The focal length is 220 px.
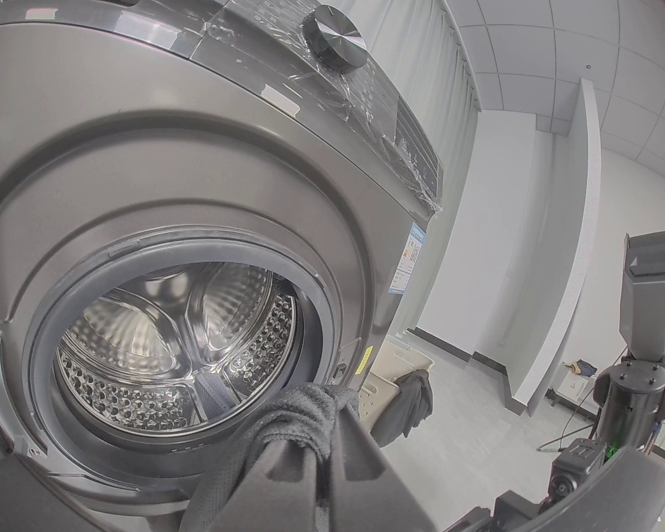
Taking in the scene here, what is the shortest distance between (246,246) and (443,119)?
6.606 feet

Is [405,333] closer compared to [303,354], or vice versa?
[303,354]

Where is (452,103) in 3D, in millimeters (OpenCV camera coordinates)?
(1059, -1419, 1550)

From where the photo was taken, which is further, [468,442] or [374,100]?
[468,442]

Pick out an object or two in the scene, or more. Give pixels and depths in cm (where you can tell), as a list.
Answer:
- garment (283, 422)
- drum (172, 336): 39.5 cm

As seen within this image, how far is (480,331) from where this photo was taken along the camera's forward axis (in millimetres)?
2021

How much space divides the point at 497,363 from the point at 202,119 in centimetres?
285.8

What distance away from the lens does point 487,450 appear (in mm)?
776

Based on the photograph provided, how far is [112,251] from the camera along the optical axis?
3.68 inches

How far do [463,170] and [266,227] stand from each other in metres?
2.586

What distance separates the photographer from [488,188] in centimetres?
207.2

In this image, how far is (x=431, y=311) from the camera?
234.5 centimetres

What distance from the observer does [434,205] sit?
0.343 metres

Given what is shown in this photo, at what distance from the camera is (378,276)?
30.4cm

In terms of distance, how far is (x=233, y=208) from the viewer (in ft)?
0.488

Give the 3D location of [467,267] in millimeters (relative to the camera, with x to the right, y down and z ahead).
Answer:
(1437, 5, 2168)

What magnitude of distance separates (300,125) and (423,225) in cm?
27.4

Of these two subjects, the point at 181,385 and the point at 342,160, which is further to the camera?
the point at 181,385
